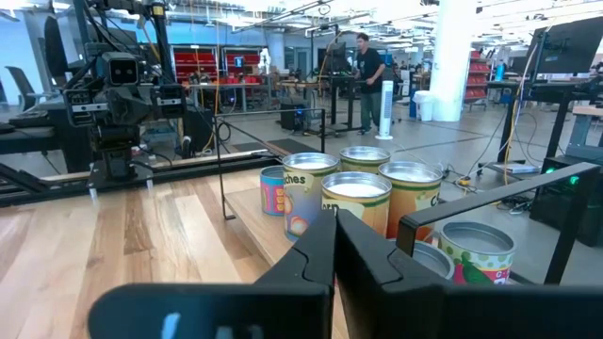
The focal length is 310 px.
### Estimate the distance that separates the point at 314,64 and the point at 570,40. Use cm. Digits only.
351.2

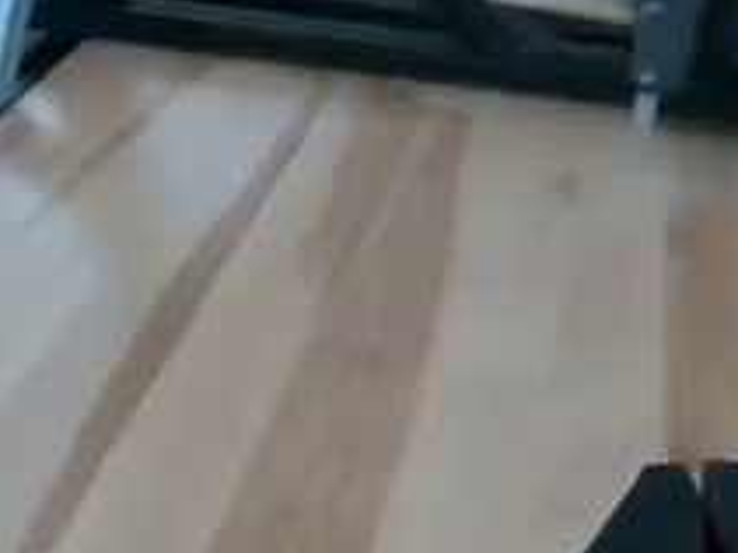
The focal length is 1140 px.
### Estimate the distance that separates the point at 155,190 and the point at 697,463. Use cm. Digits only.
27.4

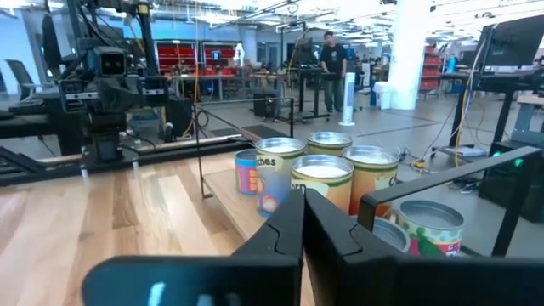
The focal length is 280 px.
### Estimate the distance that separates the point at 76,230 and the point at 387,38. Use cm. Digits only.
588.8

